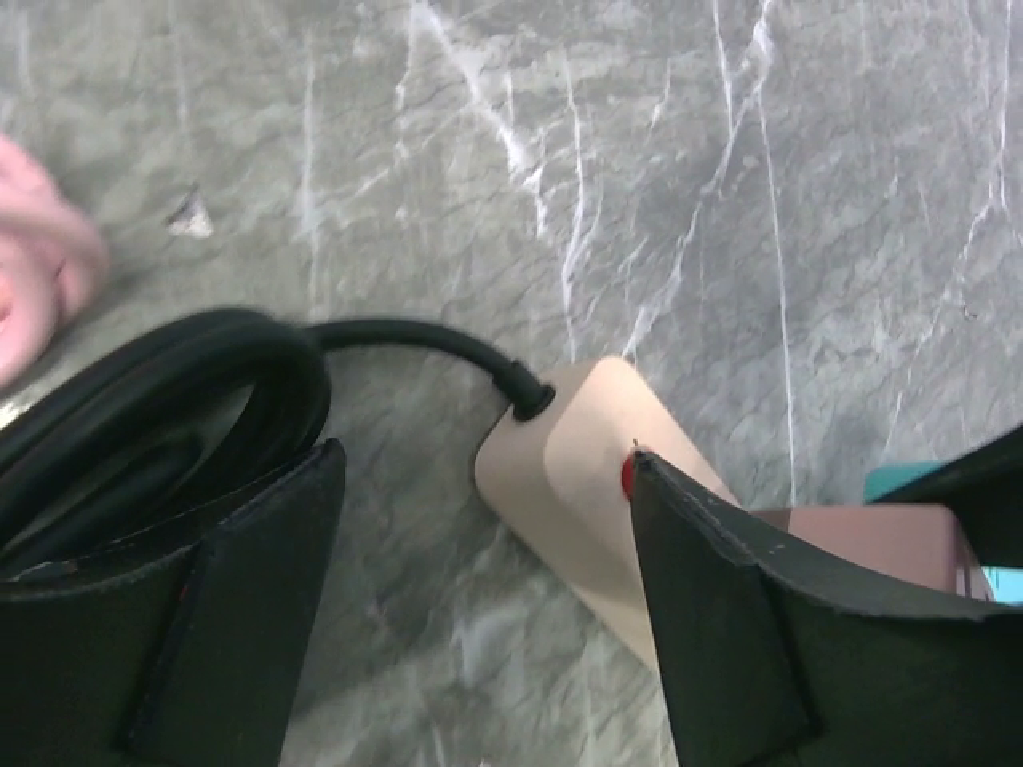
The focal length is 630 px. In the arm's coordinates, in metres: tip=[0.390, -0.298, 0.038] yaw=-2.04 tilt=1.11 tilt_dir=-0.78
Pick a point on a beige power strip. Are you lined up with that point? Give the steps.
Beige power strip: at (549, 470)
Going straight down, the gripper lands at: (443, 463)
Offset right in the image ≈ 0.012 m
Offset up in the image ≈ -0.002 m
Image right, in the arm's axes = (cos(yaw), sin(yaw)) = (cos(-2.04), sin(-2.04)) = (-0.452, -0.892)
Image up, in the arm's axes = (-sin(yaw), cos(yaw)) = (0.892, -0.452)
Move = offset right × image right + offset up × image up = 0.012 × (-0.452, -0.892) + (-0.002) × (0.892, -0.452) = (-0.007, -0.010) m
New position = tip + move = (0.390, -0.298) + (-0.007, -0.010) = (0.383, -0.308) m
Length of the move = √((-0.007)² + (-0.010)²) = 0.012 m
Lined up (within 0.02 m)? 0.012 < 0.02, so yes
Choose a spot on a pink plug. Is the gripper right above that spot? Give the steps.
Pink plug: at (55, 256)
Going straight down, the gripper lands at: (443, 463)
Offset right in the image ≈ -0.088 m
Offset up in the image ≈ 0.034 m
Image right, in the arm's axes = (cos(yaw), sin(yaw)) = (cos(-2.04), sin(-2.04)) = (-0.452, -0.892)
Image up, in the arm's axes = (-sin(yaw), cos(yaw)) = (0.892, -0.452)
Move = offset right × image right + offset up × image up = -0.088 × (-0.452, -0.892) + 0.034 × (0.892, -0.452) = (0.070, 0.063) m
New position = tip + move = (0.390, -0.298) + (0.070, 0.063) = (0.460, -0.235) m
Length of the move = √(0.070² + 0.063²) = 0.094 m
Lined up (within 0.02 m)? 0.094 ≥ 0.02, so no
